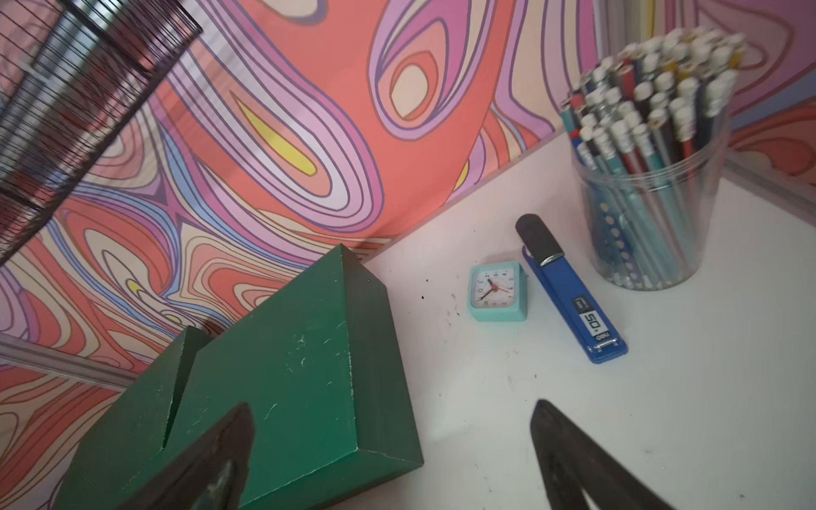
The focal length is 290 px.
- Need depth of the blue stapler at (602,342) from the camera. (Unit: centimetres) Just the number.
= 25.4
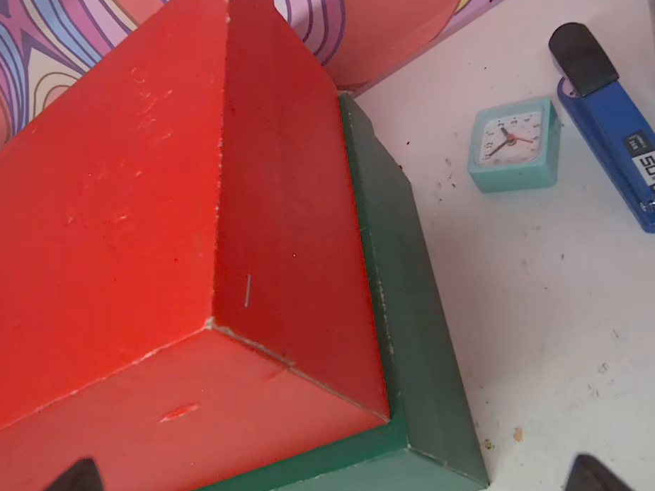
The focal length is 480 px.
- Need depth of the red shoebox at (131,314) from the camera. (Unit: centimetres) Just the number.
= 17.0
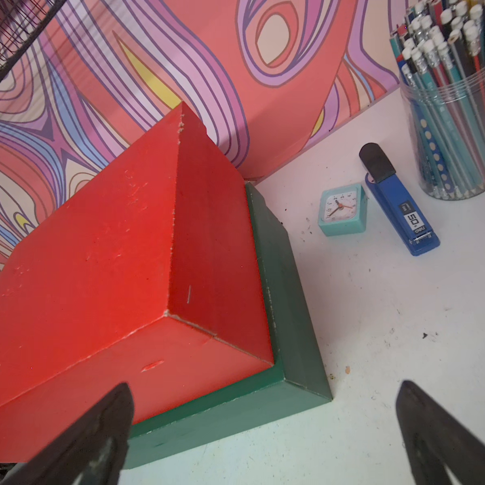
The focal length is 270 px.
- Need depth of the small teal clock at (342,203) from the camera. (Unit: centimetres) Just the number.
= 39.8
